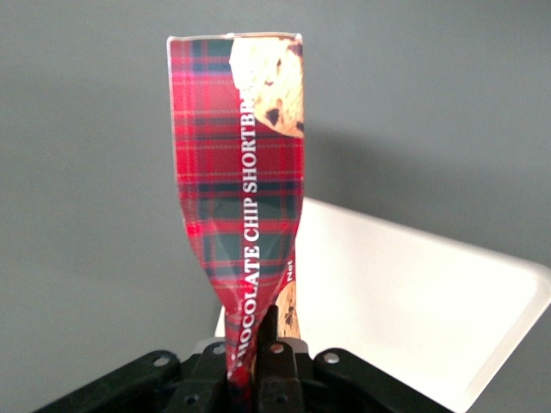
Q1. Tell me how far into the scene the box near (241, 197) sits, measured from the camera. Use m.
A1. Seen from the camera, the box near (241, 197) lies at a depth of 0.101 m.

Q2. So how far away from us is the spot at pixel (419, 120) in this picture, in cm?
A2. The camera is separated from the spot at pixel (419, 120) by 34.0 cm.

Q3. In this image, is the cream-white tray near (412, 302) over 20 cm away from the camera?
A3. yes

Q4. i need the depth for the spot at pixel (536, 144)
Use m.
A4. Looking through the camera, the spot at pixel (536, 144) is about 0.334 m away.

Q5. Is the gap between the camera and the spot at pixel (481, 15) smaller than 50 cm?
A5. yes

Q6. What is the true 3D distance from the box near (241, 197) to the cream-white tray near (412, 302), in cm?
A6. Going straight from the box near (241, 197) to the cream-white tray near (412, 302) covers 38.6 cm.

